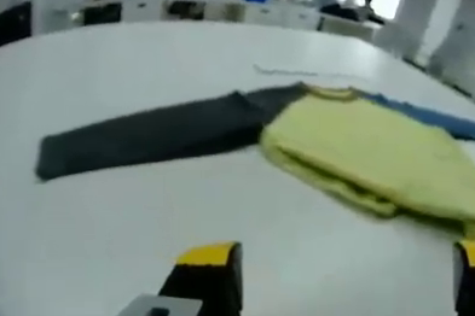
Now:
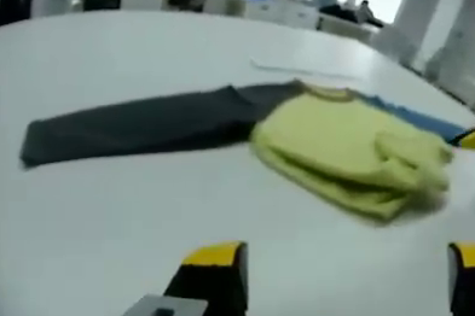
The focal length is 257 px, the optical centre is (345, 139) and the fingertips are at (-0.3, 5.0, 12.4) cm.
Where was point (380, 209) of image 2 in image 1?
[388, 206]
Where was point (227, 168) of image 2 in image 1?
[236, 171]
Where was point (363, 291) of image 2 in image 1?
[371, 286]
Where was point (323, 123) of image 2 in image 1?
[328, 124]
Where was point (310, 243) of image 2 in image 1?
[319, 240]
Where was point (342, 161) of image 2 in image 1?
[348, 159]
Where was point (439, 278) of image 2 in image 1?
[444, 274]
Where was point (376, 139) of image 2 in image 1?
[381, 136]
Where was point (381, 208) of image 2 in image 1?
[388, 205]
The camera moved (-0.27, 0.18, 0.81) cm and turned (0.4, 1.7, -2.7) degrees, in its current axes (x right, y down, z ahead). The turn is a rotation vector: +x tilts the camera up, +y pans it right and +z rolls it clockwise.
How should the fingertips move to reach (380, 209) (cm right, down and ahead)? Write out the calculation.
Match in image 1: (388, 206)
Lens distortion: small
With the camera's turn undone = (388, 206) rotated by (-0.4, -1.7, 2.7) degrees = (377, 209)
Disparity in x = 377 - 380 = -3 px, too small to triangulate
Depth by eye ~ 24.6 cm
Right of the camera ~ 3.4 cm
Down from the camera ~ 7.0 cm
From the fingertips = (right, down, depth) - fingertips = (3.4, 7.0, 24.6) - (-0.3, 5.0, 12.4) = (3.7, 2.0, 12.2) cm
Would the fingertips close on that exact spot? no
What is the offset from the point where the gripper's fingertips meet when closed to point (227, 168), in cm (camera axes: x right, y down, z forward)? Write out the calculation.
Match in image 1: (236, 171)
Lens distortion: too large to triangulate
Depth by eye ~ 23.7 cm
Right of the camera ~ -11.8 cm
Down from the camera ~ 2.9 cm
From the fingertips = (right, down, depth) - fingertips = (-11.8, 2.9, 23.7) - (-0.3, 5.0, 12.4) = (-11.5, -2.1, 11.3) cm
Would the fingertips close on that exact spot? no
